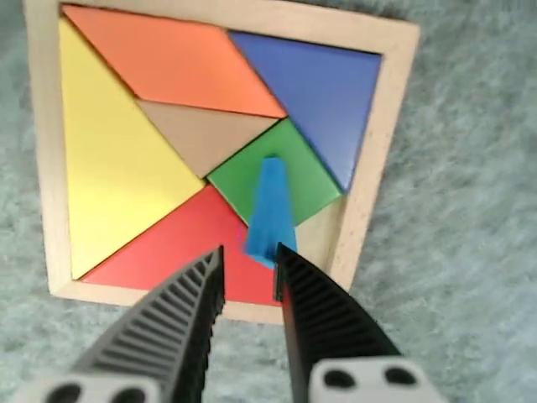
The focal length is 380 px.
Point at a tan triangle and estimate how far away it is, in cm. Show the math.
Pixel: (200, 135)
Opposite edges: (197, 175), (206, 110)
Size in the image = sqrt((206 - 197)^2 + (175 - 110)^2) = 66 px
True size: about 2.2 cm
Distance from the camera = focal length * true size / size in the image = 380 * 2.2 / 66 = 12.7 cm
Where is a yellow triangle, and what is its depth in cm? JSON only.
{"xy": [109, 160], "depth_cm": 12.7}
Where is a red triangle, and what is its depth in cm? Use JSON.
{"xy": [180, 247], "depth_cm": 14.2}
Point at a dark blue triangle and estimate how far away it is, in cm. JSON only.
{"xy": [323, 84], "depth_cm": 11.9}
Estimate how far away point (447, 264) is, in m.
0.154
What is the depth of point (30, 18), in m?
0.110
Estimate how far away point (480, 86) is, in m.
0.125
